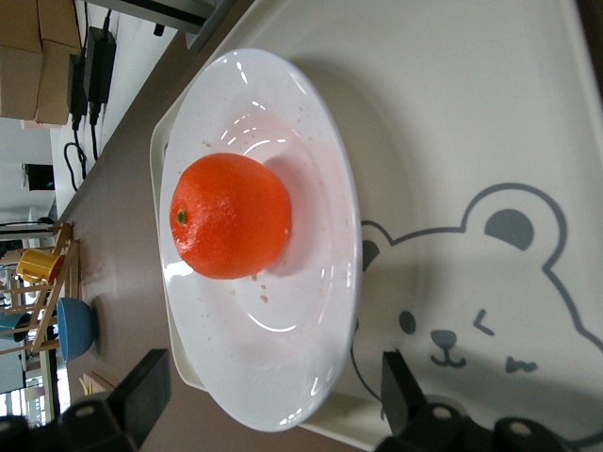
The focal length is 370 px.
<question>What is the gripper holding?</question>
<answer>Nothing</answer>
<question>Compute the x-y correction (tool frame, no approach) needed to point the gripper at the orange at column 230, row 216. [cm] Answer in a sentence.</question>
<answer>Move 3 cm left and 6 cm up.</answer>
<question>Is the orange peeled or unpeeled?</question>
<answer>The orange is unpeeled.</answer>
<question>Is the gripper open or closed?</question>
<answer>The gripper is open.</answer>
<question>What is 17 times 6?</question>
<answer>102</answer>
